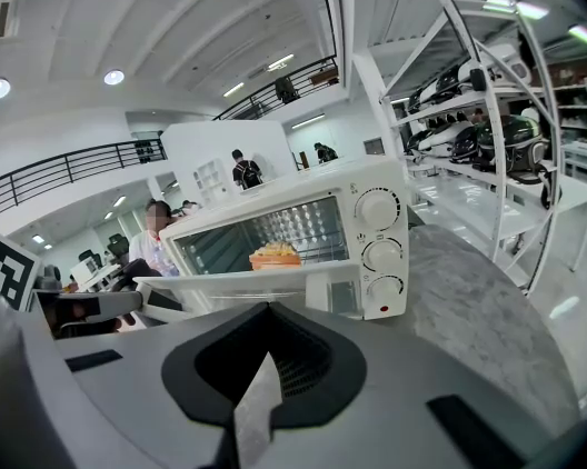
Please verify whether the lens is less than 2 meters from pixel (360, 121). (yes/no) no
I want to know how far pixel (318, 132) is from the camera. About 4.29 meters from the camera.
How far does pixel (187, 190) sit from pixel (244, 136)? About 2.10 meters.
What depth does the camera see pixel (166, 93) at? 3.10 meters, roughly.
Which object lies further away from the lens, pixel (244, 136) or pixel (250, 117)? Pixel (250, 117) lies farther out.
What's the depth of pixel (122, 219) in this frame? Approximately 3.96 meters.
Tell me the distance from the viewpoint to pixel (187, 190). 3.74 meters, roughly.
